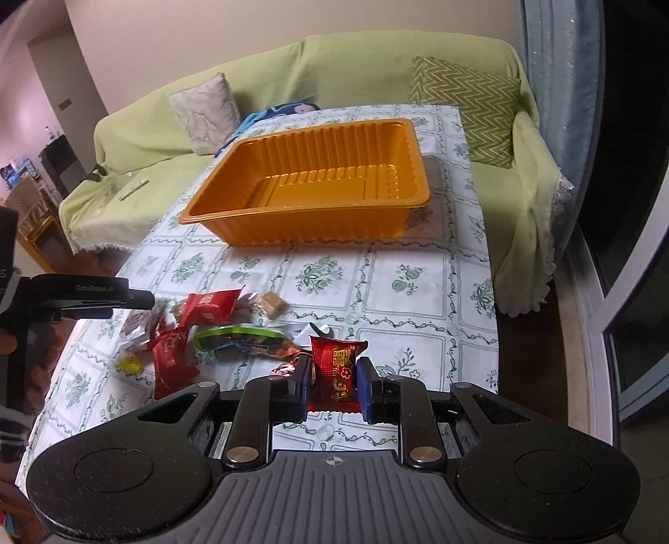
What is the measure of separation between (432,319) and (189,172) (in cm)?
156.3

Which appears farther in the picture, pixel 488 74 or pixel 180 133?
pixel 180 133

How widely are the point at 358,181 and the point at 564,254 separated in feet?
4.004

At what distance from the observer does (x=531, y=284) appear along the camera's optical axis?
89.9 centimetres

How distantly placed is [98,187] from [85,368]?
227.4cm

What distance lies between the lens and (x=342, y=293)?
0.294 metres

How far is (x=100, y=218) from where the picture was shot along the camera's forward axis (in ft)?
4.887

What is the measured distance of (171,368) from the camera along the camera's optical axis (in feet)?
0.784

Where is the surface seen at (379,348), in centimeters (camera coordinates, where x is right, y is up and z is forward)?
(3.7, -4.9, 25.2)

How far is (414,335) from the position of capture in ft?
0.832

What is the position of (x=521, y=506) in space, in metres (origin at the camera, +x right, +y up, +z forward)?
(0.032, -0.037, 0.037)

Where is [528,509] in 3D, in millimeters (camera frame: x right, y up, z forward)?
(33, -37, 35)

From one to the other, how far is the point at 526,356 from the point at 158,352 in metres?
1.109

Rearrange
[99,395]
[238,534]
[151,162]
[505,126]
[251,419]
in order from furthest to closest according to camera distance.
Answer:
[151,162], [505,126], [99,395], [251,419], [238,534]

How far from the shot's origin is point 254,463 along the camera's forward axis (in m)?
0.055

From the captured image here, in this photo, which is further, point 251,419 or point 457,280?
point 457,280

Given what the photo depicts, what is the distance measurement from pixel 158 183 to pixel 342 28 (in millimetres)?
1256

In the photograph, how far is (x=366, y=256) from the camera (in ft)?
1.056

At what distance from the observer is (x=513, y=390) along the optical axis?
0.893 meters

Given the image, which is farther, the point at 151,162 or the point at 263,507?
the point at 151,162

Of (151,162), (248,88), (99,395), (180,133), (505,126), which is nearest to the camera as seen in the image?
(99,395)

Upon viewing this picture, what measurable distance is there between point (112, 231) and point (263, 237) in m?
1.694

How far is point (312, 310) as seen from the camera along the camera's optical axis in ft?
0.947
